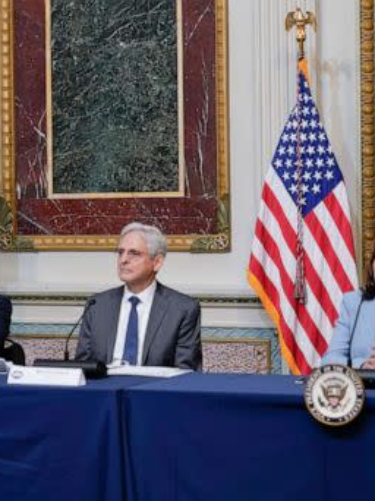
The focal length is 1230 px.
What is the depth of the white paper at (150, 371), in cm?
411.7
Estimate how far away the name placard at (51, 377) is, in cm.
379.5
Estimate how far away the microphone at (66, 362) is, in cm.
393.2
